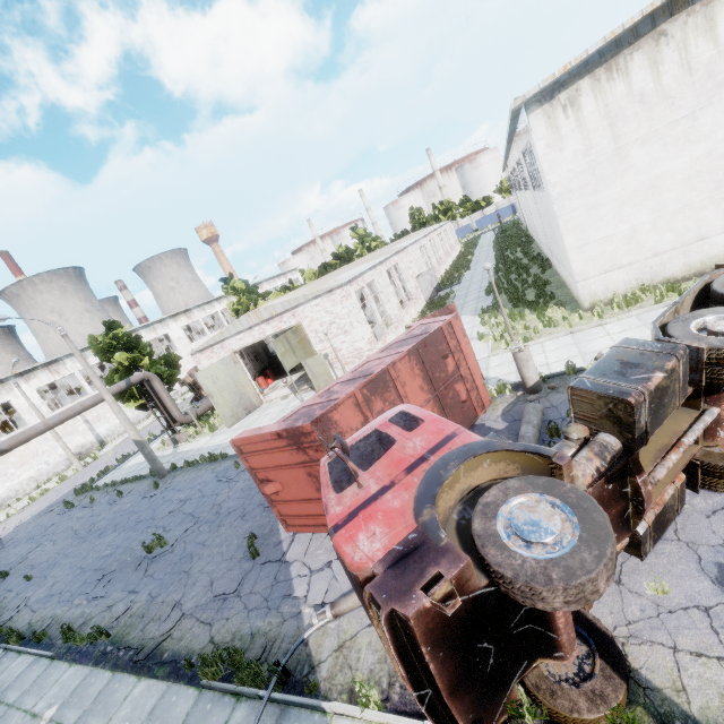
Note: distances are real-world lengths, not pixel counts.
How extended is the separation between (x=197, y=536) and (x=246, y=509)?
1757 mm

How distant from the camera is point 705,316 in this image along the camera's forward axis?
5.48m

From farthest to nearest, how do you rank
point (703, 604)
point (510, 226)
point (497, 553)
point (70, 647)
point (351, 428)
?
point (510, 226)
point (70, 647)
point (351, 428)
point (703, 604)
point (497, 553)

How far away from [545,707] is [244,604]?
21.1ft

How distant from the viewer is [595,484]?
4.46 metres

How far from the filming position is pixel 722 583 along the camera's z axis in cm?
475

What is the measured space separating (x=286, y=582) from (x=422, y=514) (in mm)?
5969

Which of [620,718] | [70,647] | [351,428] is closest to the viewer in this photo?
[620,718]

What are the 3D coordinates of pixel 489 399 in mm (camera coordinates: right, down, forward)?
(3933, 1171, 11188)

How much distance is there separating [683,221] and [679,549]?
1218 centimetres

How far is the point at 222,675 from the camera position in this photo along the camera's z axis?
22.1ft

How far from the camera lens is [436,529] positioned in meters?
3.73

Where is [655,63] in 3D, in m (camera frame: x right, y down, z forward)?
(9.03, -9.17, 11.14)

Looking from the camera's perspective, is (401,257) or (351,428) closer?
(351,428)

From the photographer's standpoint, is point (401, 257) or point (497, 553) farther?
point (401, 257)

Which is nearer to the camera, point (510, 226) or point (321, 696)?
point (321, 696)

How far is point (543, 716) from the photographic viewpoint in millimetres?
4285

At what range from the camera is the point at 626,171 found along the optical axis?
1238 centimetres

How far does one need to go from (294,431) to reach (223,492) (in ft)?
27.1

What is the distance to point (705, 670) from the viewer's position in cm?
410

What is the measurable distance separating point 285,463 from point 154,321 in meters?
45.7

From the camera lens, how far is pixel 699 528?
215 inches

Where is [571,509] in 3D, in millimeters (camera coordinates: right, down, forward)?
(2065, 1453, 3562)
